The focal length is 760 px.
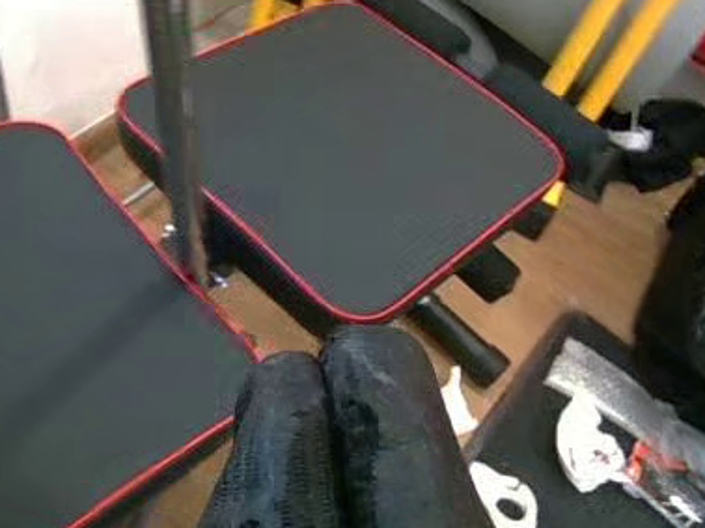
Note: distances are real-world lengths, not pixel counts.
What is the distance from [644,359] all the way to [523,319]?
0.165 metres

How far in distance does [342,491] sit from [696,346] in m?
0.973

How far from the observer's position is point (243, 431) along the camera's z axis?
78mm

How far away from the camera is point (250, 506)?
0.067 meters

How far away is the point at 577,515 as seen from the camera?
35.89 inches

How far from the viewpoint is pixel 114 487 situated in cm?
39.2

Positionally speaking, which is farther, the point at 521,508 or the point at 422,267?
the point at 521,508

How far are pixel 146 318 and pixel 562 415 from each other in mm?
682

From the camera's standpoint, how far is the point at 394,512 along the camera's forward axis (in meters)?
0.067

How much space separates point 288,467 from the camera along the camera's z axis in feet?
0.230

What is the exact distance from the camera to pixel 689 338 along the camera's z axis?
3.112ft

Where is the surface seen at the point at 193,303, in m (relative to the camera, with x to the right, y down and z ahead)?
(-0.102, 0.025, 0.476)

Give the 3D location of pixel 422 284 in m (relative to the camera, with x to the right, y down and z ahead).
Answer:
(0.045, 0.013, 0.497)

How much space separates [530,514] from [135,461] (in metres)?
0.608

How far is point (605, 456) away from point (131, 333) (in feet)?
2.305

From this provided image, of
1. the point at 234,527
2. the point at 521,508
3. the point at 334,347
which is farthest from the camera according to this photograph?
the point at 521,508

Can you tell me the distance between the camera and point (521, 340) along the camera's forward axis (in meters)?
1.071

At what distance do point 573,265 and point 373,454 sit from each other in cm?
120.7

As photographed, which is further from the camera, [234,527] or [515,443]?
[515,443]

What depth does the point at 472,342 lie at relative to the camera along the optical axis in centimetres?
98.2

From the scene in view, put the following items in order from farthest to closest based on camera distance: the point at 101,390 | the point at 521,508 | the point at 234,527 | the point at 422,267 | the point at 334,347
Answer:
the point at 521,508 > the point at 422,267 > the point at 101,390 > the point at 334,347 > the point at 234,527

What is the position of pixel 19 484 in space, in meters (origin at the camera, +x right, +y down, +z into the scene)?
(-0.175, 0.116, 0.384)

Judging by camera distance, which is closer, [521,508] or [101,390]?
[101,390]
